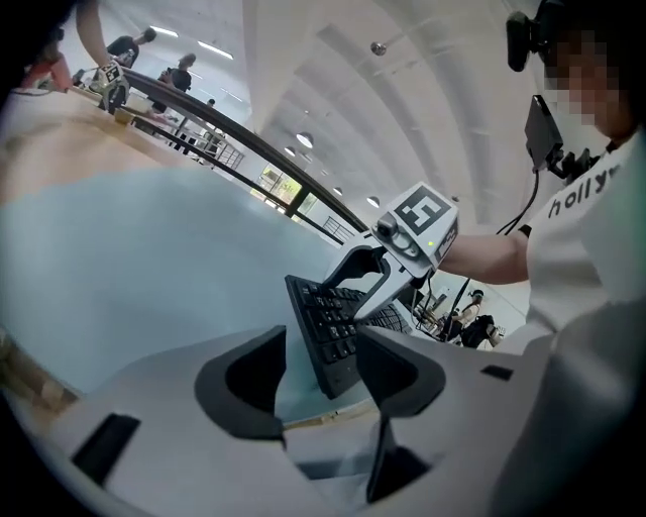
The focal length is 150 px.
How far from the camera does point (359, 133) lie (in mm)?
3849

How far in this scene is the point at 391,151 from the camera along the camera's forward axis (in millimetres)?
3817

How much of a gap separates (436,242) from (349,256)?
116 millimetres

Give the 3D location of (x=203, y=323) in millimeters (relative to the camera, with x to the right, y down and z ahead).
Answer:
(-109, 63, 113)

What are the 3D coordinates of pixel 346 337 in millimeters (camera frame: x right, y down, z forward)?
(32, 103, 175)

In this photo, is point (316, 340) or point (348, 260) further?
point (348, 260)

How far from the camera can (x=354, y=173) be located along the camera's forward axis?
6.208 metres

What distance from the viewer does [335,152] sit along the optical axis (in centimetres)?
553.0

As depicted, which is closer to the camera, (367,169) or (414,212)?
(414,212)

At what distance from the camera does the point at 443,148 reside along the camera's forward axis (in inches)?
94.69

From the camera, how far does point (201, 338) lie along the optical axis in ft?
0.331

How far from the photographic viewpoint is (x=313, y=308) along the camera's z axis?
0.616 ft

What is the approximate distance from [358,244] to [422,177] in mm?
5328

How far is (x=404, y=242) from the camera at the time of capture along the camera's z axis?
17.8 cm

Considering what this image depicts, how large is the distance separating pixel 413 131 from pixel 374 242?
425.6 centimetres

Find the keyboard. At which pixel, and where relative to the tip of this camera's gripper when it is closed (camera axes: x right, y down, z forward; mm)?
(325, 328), offset (-3, 35, 62)

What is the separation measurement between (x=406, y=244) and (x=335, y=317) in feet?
0.435

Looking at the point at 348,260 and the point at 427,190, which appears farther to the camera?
the point at 348,260
